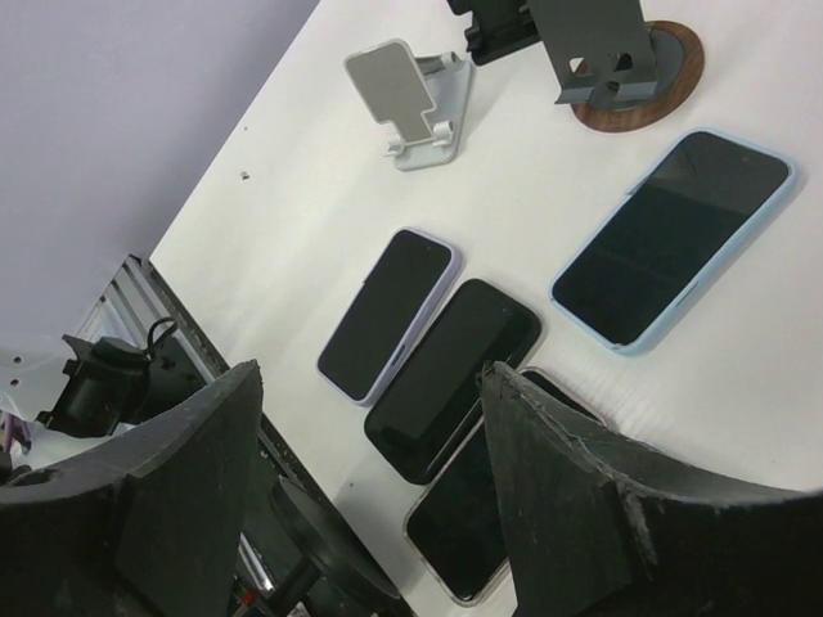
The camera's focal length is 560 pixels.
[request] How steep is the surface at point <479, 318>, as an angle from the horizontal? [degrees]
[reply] 1
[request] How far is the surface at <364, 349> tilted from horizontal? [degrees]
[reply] 1
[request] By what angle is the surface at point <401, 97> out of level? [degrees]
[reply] 73
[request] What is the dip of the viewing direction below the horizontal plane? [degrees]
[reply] 51
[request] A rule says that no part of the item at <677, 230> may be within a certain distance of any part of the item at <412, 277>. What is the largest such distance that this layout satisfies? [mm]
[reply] 85
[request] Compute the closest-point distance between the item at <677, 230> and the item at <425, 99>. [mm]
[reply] 165
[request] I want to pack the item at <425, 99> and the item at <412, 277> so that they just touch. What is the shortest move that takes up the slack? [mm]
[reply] 70
